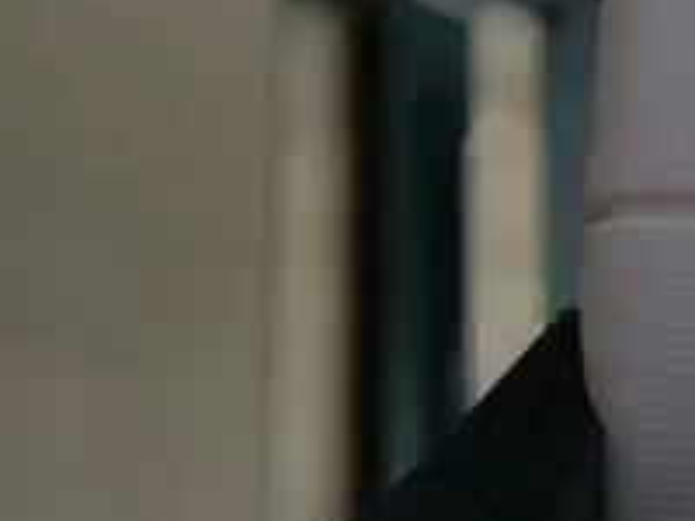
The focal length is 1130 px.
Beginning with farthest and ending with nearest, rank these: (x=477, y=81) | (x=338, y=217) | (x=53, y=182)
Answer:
(x=477, y=81)
(x=338, y=217)
(x=53, y=182)

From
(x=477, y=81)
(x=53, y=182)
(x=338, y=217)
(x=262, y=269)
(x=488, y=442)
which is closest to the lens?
(x=488, y=442)

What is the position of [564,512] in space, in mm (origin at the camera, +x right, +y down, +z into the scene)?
(13, 15, 67)

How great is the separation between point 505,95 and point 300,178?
0.179 meters

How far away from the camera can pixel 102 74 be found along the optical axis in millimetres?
205

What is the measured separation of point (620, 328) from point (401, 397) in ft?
1.457

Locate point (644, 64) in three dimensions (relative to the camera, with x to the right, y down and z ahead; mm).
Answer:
(22, -15, 81)

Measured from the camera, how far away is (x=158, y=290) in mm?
213

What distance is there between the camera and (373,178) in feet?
1.696

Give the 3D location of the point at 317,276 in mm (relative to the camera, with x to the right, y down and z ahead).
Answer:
(-10, 6, 487)

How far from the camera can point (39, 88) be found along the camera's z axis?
0.194m

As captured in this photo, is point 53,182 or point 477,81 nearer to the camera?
point 53,182

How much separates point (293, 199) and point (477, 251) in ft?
0.455

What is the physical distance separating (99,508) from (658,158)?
0.143 meters

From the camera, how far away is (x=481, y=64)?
23.33 inches

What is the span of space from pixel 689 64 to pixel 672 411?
2.6 cm

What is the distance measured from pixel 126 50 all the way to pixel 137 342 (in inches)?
2.02

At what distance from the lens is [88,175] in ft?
0.663

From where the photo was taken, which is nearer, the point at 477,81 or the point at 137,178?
the point at 137,178

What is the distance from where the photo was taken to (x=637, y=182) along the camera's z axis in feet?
0.268

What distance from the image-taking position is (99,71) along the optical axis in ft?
0.670

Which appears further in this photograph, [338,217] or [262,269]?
[338,217]

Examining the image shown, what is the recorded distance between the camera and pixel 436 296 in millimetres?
550
